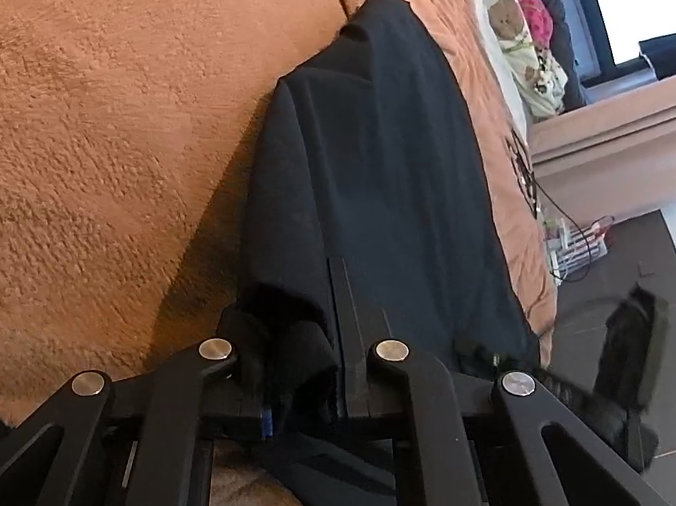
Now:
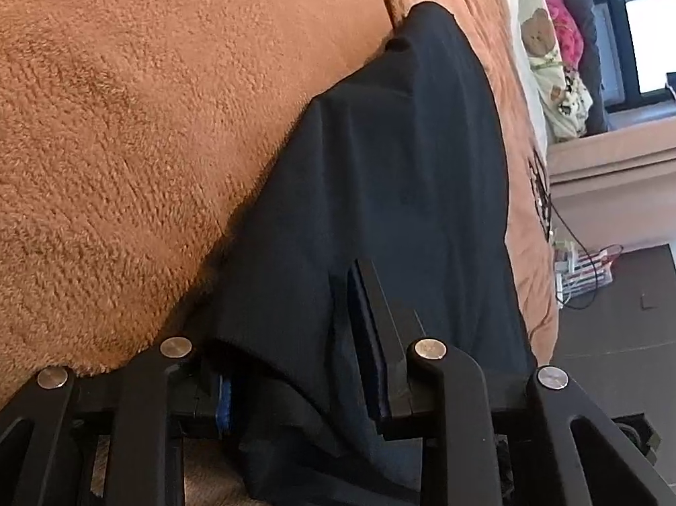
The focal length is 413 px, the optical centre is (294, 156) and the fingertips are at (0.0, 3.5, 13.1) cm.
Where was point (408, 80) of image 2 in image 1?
[366, 66]
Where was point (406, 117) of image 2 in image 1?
[368, 103]
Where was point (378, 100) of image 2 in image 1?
[336, 85]
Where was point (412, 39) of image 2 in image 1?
[367, 27]
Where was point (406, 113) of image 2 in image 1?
[368, 98]
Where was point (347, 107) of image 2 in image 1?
[299, 88]
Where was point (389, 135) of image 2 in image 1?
[353, 120]
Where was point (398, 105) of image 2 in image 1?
[358, 91]
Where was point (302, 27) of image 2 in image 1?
[252, 20]
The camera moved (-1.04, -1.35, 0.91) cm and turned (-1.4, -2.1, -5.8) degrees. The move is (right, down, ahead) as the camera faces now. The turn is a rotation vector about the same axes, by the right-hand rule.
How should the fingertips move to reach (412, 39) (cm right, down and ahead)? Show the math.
Match in image 1: (367, 27)
Lens distortion: too large to triangulate
Depth ≈ 22.2 cm
Right of the camera ≈ 6.8 cm
Down from the camera ≈ -6.7 cm
Offset = (right, down, depth) - fingertips = (6.8, -6.7, 22.2) - (0.0, 3.5, 13.1) = (6.8, -10.2, 9.1) cm
Between the fingers? no
